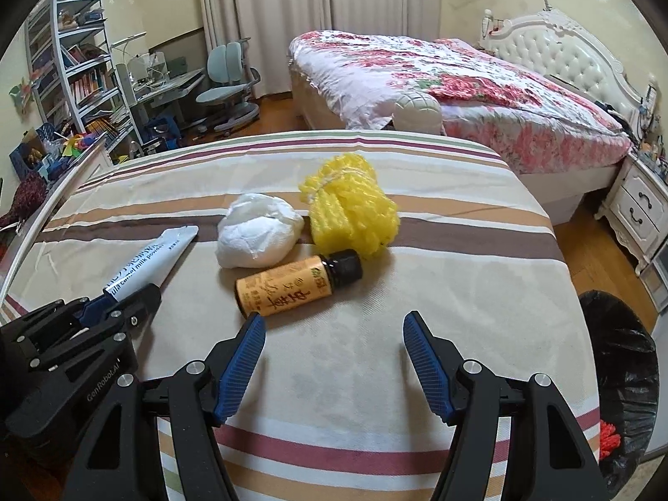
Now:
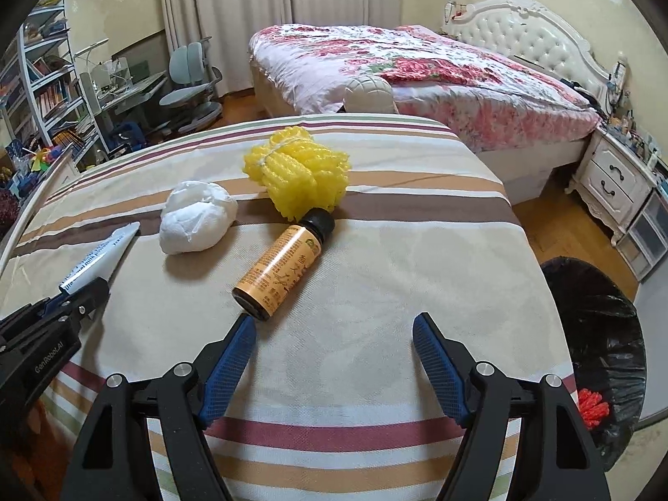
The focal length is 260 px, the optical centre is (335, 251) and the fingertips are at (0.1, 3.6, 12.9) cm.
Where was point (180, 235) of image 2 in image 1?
[243, 251]
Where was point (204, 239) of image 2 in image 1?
[270, 257]
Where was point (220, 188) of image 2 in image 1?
[286, 204]
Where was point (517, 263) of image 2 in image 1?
[561, 301]
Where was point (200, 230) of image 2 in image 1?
[267, 248]
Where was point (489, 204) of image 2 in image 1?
[538, 240]
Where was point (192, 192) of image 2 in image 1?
[256, 206]
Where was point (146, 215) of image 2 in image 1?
[193, 219]
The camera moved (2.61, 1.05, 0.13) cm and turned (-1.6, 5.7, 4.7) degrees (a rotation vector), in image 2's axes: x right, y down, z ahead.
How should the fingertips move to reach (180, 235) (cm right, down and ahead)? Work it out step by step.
Same point in image 1: (243, 251)
Lens distortion: too large to triangulate
Depth by eye ≈ 13.4 cm
Right of the camera ≈ -9.2 cm
Down from the camera ≈ -1.0 cm
From the fingertips = (right, down, depth) − fingertips = (-9.2, -1.0, 13.4) − (0.1, 3.6, 12.9) = (-9.3, -4.6, 0.5) cm
Would closing now pinch that exact spot? no
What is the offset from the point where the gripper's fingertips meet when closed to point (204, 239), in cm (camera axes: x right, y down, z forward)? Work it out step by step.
Same point in image 1: (270, 257)
Lens distortion: too large to triangulate
Depth by eye ≈ 14.2 cm
Right of the camera ≈ -7.8 cm
Down from the camera ≈ -0.7 cm
From the fingertips = (right, down, depth) − fingertips = (-7.8, -0.7, 14.2) − (0.1, 3.6, 12.9) = (-7.9, -4.3, 1.3) cm
Would closing now pinch that exact spot? no
